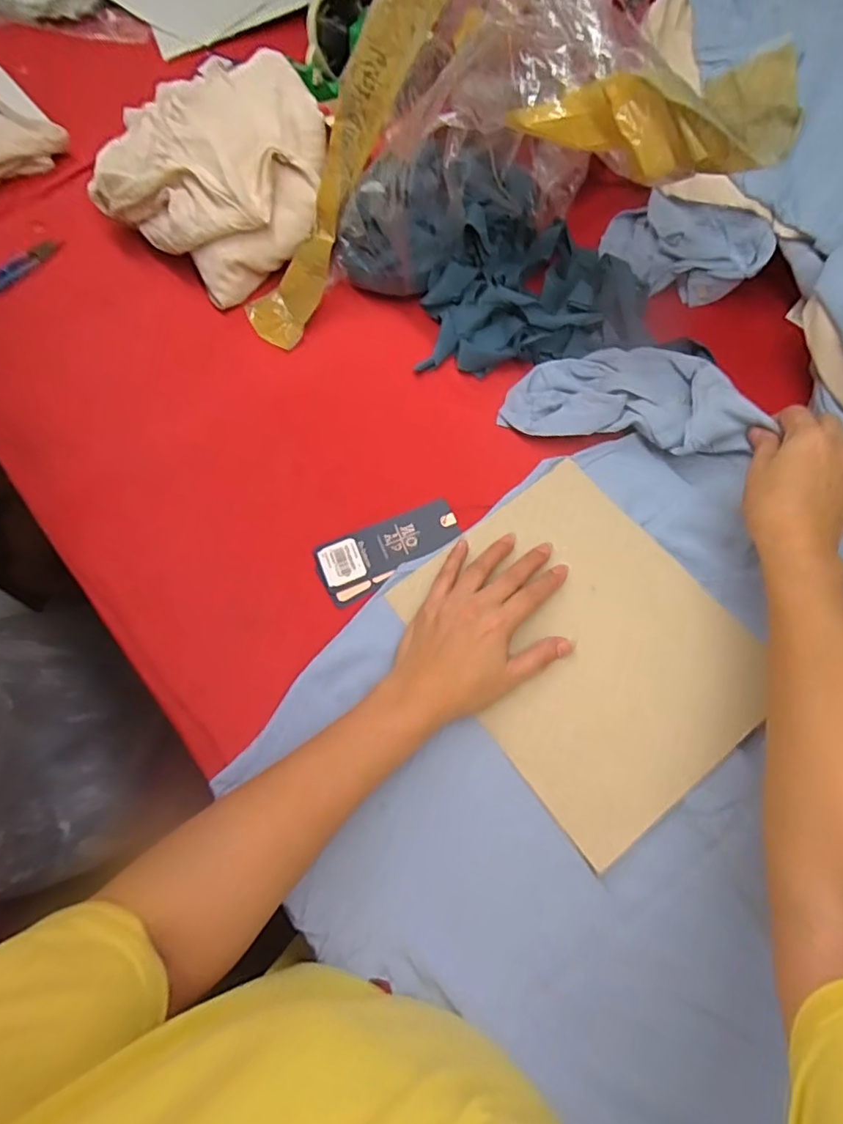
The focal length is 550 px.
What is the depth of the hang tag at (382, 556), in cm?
46.8
